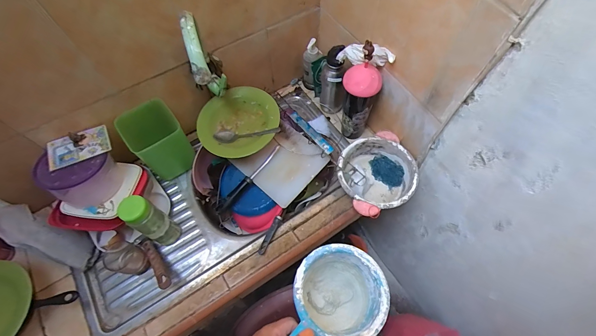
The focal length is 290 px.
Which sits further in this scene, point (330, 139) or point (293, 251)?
point (330, 139)

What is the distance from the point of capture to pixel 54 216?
2.539 feet

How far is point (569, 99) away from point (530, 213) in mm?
241

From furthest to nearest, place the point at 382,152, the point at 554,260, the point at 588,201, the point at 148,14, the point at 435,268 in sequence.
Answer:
1. the point at 435,268
2. the point at 382,152
3. the point at 148,14
4. the point at 554,260
5. the point at 588,201

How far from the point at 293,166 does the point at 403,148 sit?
303mm

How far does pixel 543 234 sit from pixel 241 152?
0.67 meters

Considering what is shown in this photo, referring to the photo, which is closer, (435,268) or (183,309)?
(183,309)

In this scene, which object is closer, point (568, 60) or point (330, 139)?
point (568, 60)

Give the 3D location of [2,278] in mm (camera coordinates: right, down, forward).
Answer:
(-809, 300, 787)

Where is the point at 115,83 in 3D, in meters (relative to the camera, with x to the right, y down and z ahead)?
(-0.510, -0.236, 0.807)

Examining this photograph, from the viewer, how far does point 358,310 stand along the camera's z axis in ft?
1.78

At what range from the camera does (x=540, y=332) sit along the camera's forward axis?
0.74 meters

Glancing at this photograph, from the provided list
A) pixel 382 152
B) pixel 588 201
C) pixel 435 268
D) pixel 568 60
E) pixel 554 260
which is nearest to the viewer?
pixel 568 60

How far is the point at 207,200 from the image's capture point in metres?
0.91

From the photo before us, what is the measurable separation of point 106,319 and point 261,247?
42.9 centimetres

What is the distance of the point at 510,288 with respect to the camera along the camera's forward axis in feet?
2.44

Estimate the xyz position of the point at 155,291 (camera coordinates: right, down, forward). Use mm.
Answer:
(-364, 313, 733)

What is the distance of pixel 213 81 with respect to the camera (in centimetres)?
70.1

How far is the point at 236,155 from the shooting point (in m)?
0.74

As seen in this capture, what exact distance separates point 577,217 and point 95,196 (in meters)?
1.02

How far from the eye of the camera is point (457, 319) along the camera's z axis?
40.91 inches

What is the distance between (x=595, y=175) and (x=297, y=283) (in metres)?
0.47

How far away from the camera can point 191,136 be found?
91.7cm
